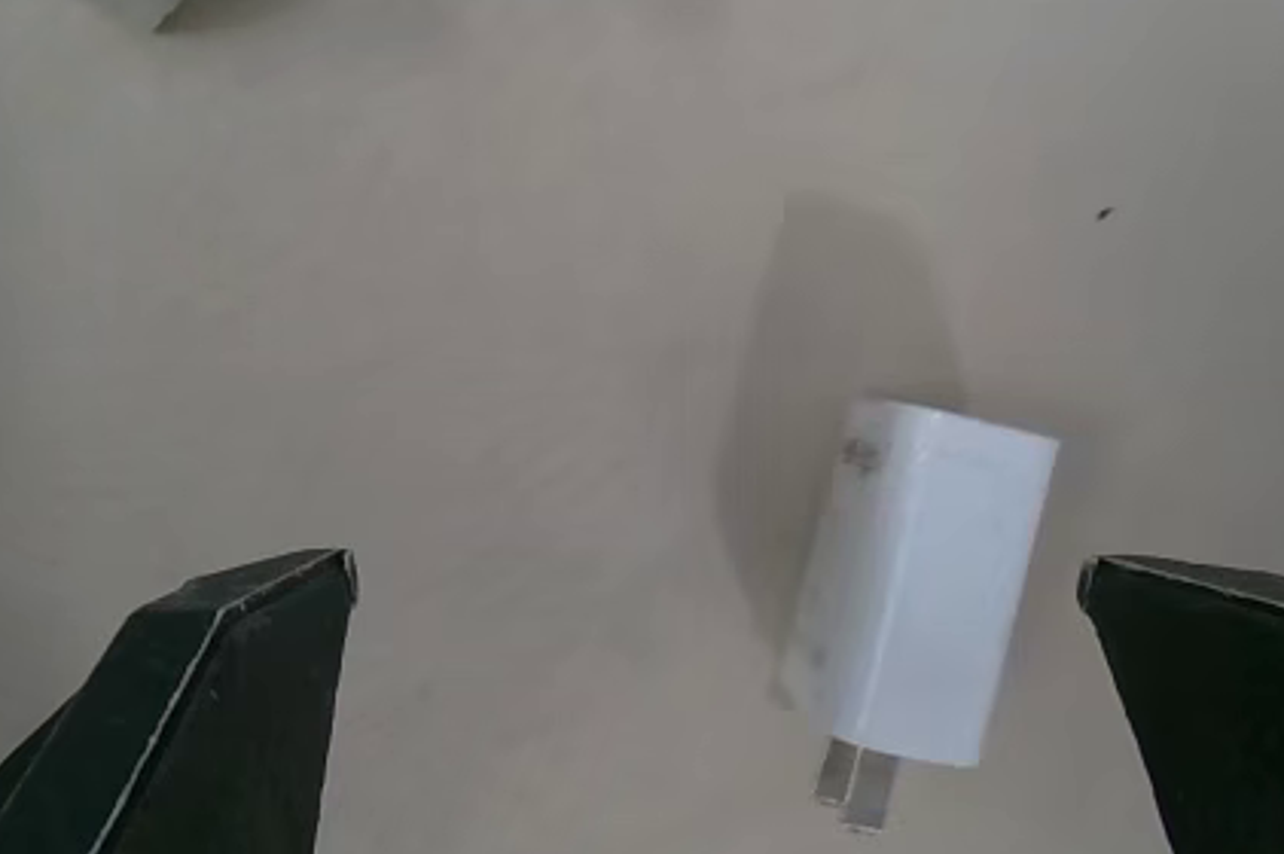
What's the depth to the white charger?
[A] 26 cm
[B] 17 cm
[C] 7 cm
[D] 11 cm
B
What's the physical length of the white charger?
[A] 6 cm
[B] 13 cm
A
